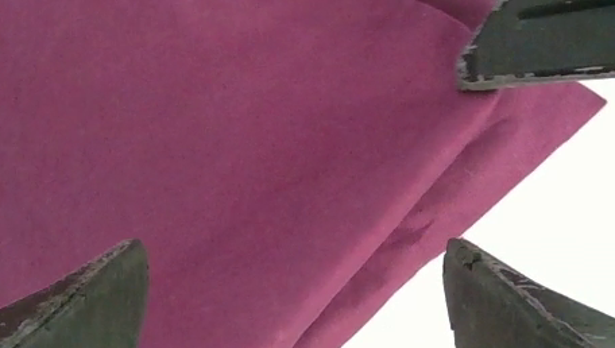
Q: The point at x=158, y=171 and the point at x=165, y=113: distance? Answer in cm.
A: 2.7 cm
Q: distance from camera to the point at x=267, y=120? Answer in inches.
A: 10.3 in
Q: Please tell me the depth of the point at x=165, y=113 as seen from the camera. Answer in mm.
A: 259 mm
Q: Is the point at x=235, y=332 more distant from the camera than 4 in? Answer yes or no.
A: yes
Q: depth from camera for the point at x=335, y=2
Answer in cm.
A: 26.6 cm
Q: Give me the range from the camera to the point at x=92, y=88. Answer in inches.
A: 10.2 in
